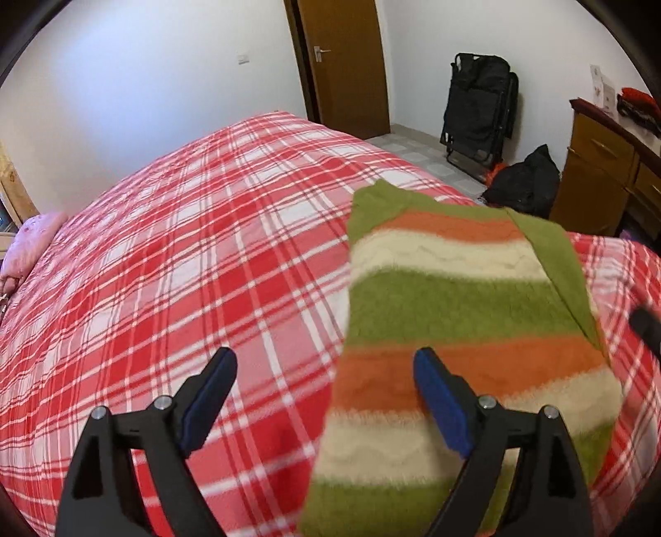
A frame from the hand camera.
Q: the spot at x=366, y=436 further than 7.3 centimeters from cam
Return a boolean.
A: true
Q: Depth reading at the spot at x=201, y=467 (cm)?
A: About 13.2 centimeters from the camera.
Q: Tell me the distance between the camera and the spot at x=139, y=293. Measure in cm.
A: About 27.9 centimeters.
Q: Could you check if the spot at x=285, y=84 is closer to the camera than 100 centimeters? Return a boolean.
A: false
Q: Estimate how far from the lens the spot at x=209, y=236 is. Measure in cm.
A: Somewhere near 32.9 centimeters.
